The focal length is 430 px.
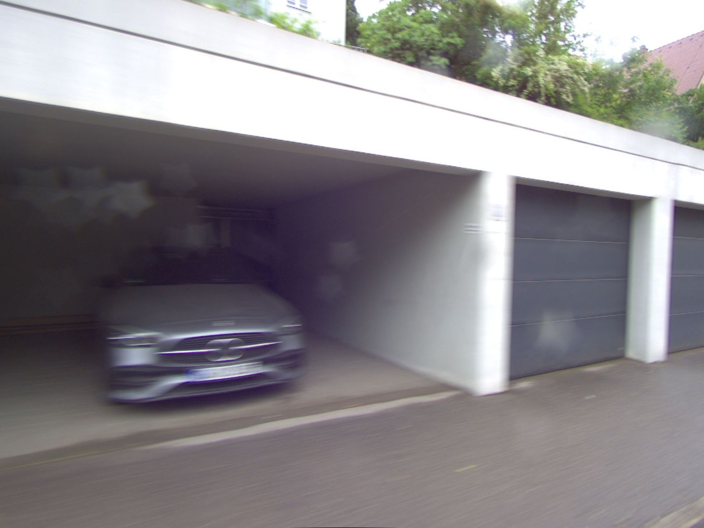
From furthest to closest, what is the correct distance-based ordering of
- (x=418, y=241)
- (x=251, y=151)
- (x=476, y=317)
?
1. (x=418, y=241)
2. (x=251, y=151)
3. (x=476, y=317)

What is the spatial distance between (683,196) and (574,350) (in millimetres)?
3196

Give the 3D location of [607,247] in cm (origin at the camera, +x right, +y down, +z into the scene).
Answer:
(364, -22, 623)

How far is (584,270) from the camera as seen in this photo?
19.2ft

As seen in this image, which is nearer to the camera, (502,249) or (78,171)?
(502,249)

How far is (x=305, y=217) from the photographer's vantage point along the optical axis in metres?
7.95

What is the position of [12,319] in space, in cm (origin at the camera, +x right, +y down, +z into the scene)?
(-542, 85, 684)

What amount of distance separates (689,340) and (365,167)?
21.1 ft

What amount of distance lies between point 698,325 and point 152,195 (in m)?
10.1

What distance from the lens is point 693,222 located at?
732 cm

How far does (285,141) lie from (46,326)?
6108 millimetres

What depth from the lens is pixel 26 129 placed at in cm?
394

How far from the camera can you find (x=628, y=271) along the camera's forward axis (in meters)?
6.41

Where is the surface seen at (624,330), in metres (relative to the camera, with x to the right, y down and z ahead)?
(3.99, 0.94, 6.40)

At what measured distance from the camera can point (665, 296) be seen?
6443 millimetres

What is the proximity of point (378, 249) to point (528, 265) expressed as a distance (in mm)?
1928

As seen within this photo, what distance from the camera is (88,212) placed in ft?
24.2

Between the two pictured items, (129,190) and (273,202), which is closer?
(129,190)

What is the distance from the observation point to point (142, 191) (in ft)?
25.6

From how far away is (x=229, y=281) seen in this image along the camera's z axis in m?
4.63

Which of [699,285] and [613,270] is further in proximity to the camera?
[699,285]

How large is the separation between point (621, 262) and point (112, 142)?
6.81m

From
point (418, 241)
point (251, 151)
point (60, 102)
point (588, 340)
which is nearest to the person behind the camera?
point (60, 102)
